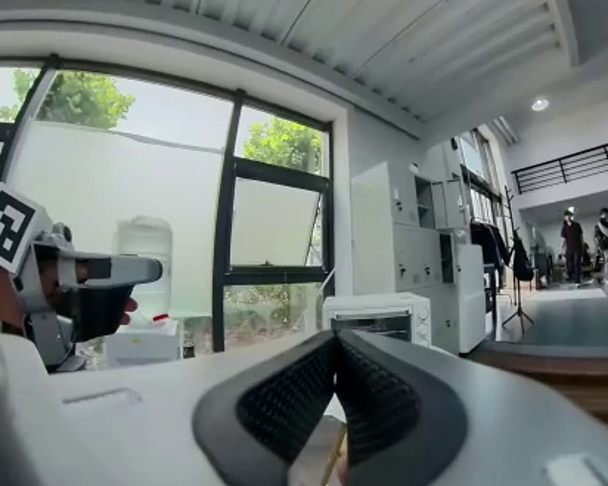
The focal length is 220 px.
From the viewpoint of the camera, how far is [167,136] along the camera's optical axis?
1.439 m

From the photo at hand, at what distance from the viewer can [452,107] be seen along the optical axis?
6.143 feet

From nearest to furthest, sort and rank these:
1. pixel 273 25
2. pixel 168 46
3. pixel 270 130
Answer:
pixel 168 46 < pixel 273 25 < pixel 270 130

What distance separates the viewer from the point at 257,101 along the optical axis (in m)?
1.721

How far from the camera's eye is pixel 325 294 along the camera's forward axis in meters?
1.906

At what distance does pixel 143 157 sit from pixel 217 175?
54.4 centimetres

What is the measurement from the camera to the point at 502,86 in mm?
1308

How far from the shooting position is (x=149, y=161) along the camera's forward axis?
1.379 meters

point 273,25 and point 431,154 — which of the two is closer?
point 273,25

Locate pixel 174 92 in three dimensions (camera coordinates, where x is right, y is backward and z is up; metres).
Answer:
(-1.065, -1.457, 1.151)

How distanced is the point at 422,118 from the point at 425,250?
1768mm

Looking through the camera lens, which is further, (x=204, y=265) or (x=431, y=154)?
(x=431, y=154)

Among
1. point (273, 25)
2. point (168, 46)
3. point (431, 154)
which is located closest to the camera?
point (168, 46)

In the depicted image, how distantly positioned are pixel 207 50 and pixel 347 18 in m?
1.043

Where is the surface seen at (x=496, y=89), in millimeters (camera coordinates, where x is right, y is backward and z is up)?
(1817, -1371, 1473)

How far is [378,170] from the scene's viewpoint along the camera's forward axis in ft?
4.746

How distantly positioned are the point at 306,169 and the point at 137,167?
4.388 feet

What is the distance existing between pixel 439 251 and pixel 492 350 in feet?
4.016

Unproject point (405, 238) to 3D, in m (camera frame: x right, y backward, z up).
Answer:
(0.662, -1.373, 0.022)

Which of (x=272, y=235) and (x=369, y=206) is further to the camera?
(x=272, y=235)

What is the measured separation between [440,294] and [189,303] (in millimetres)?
1801

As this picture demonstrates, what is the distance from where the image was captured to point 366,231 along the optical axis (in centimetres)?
153.9

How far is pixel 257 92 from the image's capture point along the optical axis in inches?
64.97
